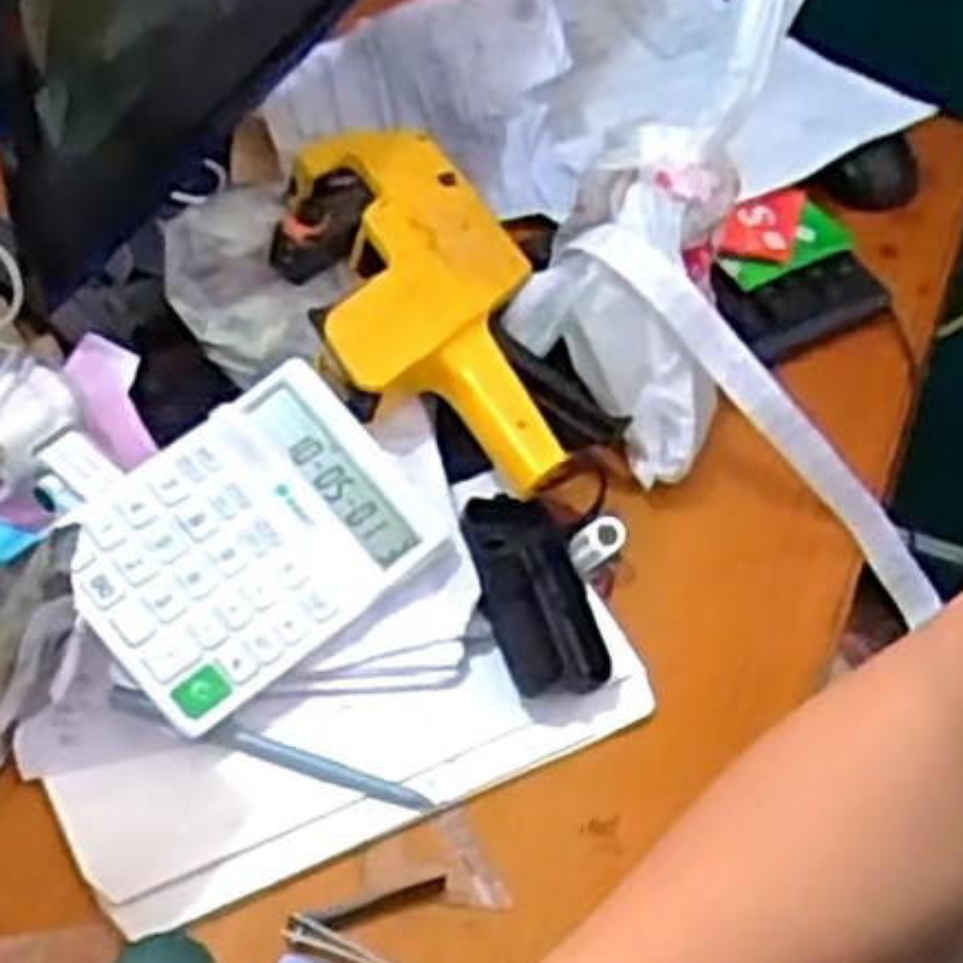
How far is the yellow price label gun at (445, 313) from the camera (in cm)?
70.7
